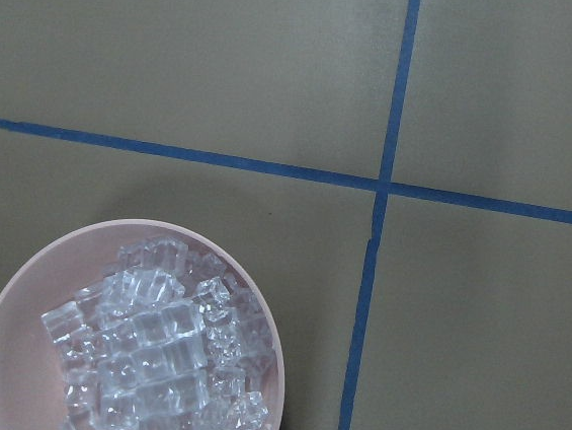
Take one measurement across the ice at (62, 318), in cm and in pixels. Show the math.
Physical size ~ 1.9 cm
Edges: (57, 309), (69, 332)
Size in the image = sqrt((69 - 57)**2 + (332 - 309)**2) = 26 px
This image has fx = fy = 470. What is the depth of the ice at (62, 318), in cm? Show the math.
Distance = focal length * physical size / size in the image = 470 * 1.9 / 26 = 34.3 cm
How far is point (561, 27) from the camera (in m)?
0.397
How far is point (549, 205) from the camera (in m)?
0.380
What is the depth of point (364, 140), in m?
0.397
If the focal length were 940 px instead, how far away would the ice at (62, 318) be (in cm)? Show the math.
Distance = focal length * physical size / size in the image = 940 * 1.9 / 26 = 68.7 cm
